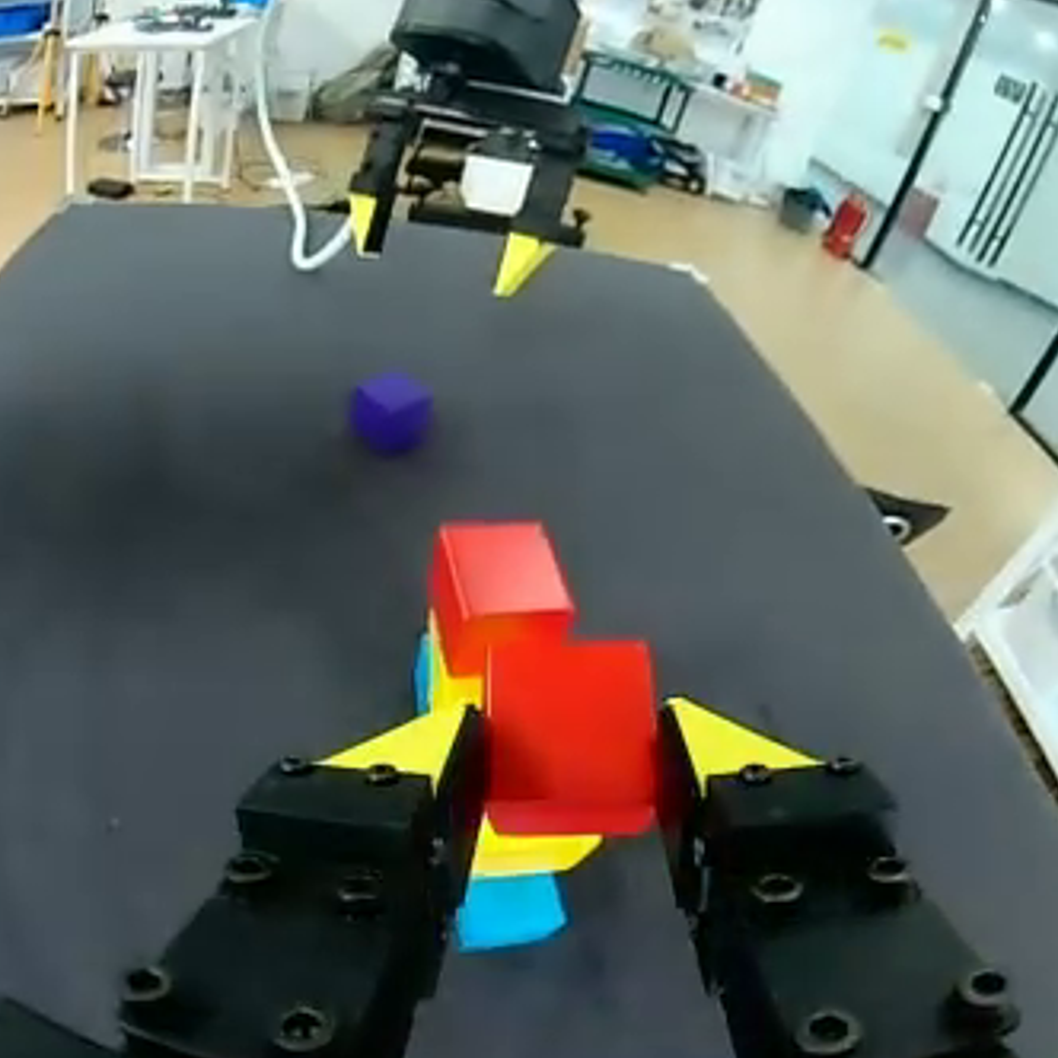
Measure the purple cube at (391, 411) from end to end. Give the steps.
Real span ≈ 4.4 cm
Endpoints: (391, 374), (391, 454)
Apparent span = 454 - 374 = 80 px
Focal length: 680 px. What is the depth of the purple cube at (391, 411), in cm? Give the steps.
Depth = focal length · real span / apparent span = 680 · 4.4 / 80 = 37.4 cm
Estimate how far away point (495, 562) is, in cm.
17.0
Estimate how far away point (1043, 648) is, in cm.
125.7
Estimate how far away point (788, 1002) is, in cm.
4.7
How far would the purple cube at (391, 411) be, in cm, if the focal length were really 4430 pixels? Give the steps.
Depth = focal length · real span / apparent span = 4430 · 4.4 / 80 = 243.7 cm
